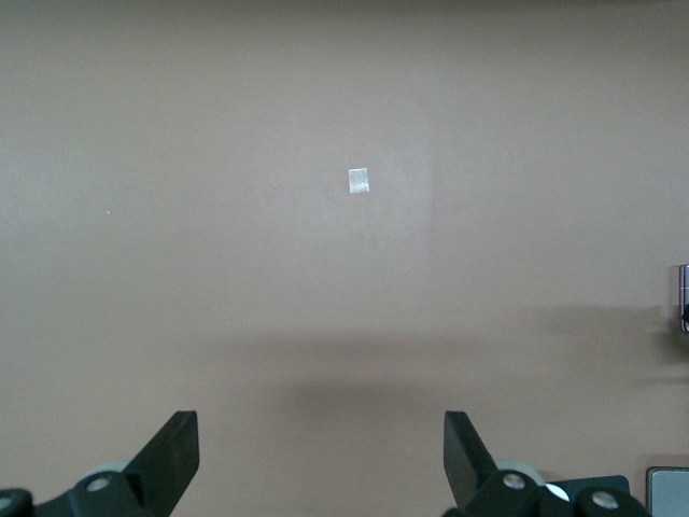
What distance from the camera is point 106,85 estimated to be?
535 mm

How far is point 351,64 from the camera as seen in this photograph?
0.522 metres

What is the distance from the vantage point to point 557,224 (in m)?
0.520

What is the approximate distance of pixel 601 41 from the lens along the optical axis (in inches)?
20.05

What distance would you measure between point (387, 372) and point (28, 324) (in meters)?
0.477

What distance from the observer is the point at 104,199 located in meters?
0.540

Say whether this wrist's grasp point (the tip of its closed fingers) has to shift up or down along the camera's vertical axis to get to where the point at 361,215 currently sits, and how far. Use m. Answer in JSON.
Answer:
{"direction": "up", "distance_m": 0.122}

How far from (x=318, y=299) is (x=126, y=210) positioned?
27.5 centimetres

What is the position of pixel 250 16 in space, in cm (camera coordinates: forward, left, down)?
(52.4, 12.4, -31.2)

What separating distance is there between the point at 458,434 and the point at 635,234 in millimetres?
513

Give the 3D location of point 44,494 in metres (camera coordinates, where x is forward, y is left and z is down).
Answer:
(0.554, 0.405, 0.309)

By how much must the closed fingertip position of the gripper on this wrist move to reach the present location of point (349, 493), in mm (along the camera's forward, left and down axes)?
(375, -12, 238)

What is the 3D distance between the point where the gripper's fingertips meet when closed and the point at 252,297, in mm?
389

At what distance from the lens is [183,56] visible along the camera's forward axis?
529 millimetres

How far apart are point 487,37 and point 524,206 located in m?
0.215

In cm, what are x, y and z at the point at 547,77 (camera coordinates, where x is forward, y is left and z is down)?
(51.4, -24.8, -23.1)

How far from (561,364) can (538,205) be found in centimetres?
20.3

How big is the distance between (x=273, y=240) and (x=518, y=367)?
0.350m

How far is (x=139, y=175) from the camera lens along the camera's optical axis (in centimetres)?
53.7

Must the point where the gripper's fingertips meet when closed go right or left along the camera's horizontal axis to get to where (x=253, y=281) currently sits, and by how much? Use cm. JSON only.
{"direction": "left", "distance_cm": 11.1}

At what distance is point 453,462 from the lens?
0.441ft

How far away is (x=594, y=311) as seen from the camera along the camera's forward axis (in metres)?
0.521
